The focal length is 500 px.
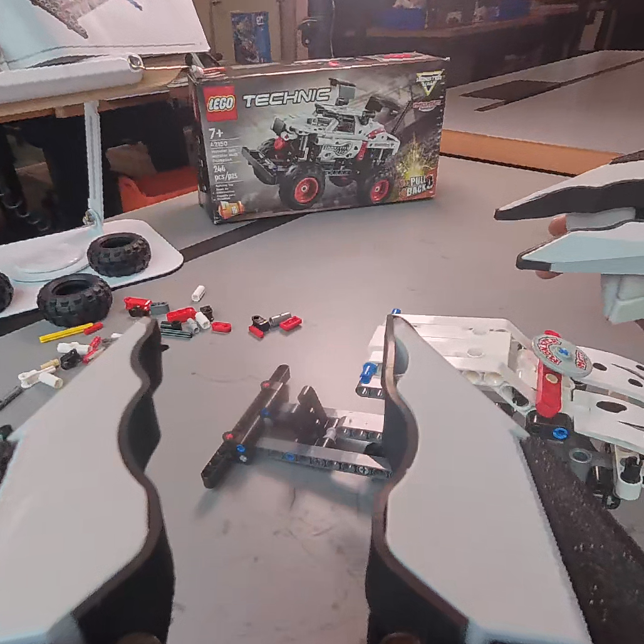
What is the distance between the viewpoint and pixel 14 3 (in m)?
0.37

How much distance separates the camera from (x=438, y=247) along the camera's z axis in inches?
20.10

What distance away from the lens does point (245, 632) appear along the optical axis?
18.6 centimetres

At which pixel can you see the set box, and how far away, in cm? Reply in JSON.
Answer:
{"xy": [317, 136], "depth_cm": 55.6}

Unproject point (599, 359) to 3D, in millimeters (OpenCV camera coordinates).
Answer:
(115, 19, 222)

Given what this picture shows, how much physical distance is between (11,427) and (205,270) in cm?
23.6

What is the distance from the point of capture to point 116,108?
1.74 metres

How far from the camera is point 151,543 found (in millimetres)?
67

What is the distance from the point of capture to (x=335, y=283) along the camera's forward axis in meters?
0.45

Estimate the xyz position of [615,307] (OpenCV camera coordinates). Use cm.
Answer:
(15.2, -0.4, 28.0)

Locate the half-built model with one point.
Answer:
(509, 399)

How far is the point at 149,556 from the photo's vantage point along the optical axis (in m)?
0.07

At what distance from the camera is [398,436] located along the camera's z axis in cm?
10.3
